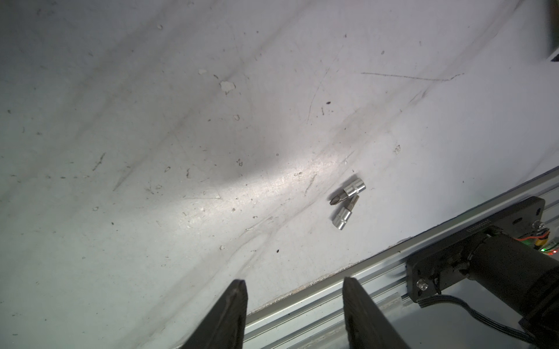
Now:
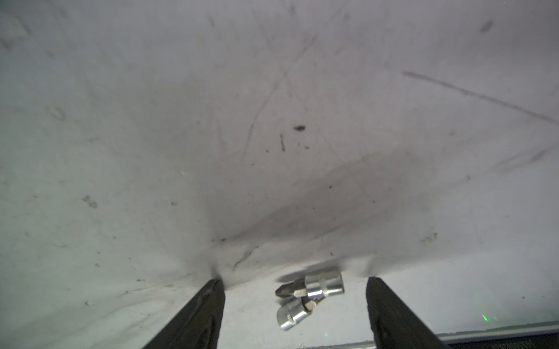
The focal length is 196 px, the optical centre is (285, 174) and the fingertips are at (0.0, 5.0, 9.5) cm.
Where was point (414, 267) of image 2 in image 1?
[397, 170]
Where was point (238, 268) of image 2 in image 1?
[307, 193]
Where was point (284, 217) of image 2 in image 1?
[327, 151]
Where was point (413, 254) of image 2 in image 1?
[393, 161]
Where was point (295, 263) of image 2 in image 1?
[336, 182]
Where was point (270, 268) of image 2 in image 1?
[324, 189]
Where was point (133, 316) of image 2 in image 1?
[246, 255]
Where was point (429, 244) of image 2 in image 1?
[398, 152]
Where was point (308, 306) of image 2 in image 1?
[349, 208]
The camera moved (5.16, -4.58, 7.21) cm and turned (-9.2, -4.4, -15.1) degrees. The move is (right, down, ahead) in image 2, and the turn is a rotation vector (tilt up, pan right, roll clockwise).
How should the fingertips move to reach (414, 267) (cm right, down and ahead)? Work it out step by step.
In image 1: (397, 170)
Lens distortion: small
Corrected for the turn = (397, 170) rotated by (9.2, 4.4, 15.1) degrees = (420, 171)
Parallax in y = 171 − 267 = -96 px
Pixels from centre = 171 − 174 = -3 px
Depth = (focal length × move down − pixels from centre × move ahead) / parallax = (196 × (-4.58) − (-3) × 7.21) / (-96) = (-897.68 − (-21.63)) / (-96) = -876.05 / (-96) = 9.1 cm
Right of the camera ≈ 6.0 cm
Down from the camera ≈ 4.1 cm
Offset = (right, down, depth) − fingertips = (6.0, 4.1, 9.1) − (0.0, 5.0, 9.5) = (6.0, -0.9, -0.4) cm
If I closed now, would that point be between the fingertips? no
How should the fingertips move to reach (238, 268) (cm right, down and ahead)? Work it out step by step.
In image 1: (307, 193)
Lens distortion: small
Corrected for the turn = (307, 193) rotated by (9.2, 4.4, 15.1) degrees = (320, 169)
Parallax in y = 169 − 268 = -99 px
Pixels from centre = 169 − 174 = -5 px
Depth = (focal length × move down − pixels from centre × move ahead) / parallax = (196 × (-4.58) − (-5) × 7.21) / (-99) = (-897.68 − (-36.05)) / (-99) = -861.63 / (-99) = 8.7 cm
Right of the camera ≈ -2.1 cm
Down from the camera ≈ 3.9 cm
Offset = (right, down, depth) − fingertips = (-2.1, 3.9, 8.7) − (0.0, 5.0, 9.5) = (-2.1, -1.1, -0.8) cm
If I closed now, would that point be between the fingertips? maybe
